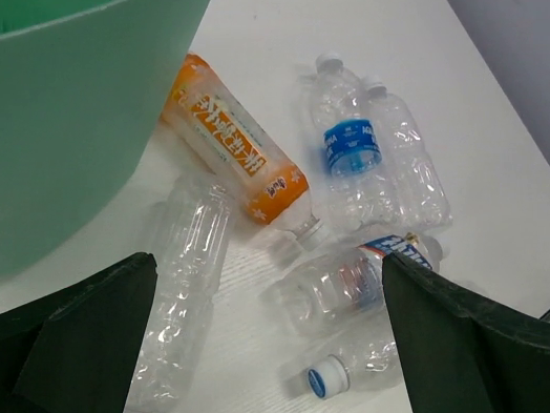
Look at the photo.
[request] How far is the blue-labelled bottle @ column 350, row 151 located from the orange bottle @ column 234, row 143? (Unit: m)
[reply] That's roughly 0.135 m.
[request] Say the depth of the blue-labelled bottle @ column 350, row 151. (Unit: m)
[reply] Close to 0.441 m.
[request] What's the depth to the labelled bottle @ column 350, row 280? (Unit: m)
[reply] About 0.365 m from the camera.
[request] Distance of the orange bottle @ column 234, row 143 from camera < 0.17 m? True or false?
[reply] False.
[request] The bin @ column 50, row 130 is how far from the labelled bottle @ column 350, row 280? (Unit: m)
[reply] Around 0.272 m.
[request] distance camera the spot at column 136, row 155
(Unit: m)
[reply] Looks like 0.337 m.
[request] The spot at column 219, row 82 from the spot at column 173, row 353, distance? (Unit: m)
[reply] About 0.242 m apart.
